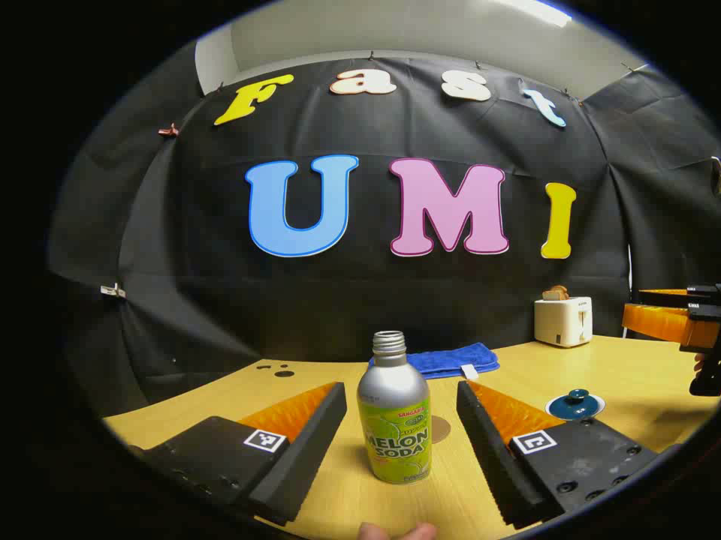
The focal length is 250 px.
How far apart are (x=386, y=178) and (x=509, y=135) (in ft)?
1.532

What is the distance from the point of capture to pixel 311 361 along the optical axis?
607mm

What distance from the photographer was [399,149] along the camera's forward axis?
0.568 m

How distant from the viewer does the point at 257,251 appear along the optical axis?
1.914 feet

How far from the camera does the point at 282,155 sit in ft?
1.900

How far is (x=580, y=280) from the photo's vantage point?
574 millimetres

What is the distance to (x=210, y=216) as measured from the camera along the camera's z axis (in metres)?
0.589

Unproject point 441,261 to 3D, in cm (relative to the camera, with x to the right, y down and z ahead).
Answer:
(20.0, -2.5, 57.2)

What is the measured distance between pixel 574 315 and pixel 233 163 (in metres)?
1.096

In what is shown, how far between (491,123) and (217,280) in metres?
0.989

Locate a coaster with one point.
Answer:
(440, 428)

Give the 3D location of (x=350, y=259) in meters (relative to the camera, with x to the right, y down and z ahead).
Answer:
(-0.025, -0.028, 0.579)

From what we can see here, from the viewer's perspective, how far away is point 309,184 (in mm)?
575

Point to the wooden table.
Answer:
[614, 371]

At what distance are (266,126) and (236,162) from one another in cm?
15.8

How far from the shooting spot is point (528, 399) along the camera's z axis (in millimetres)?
282
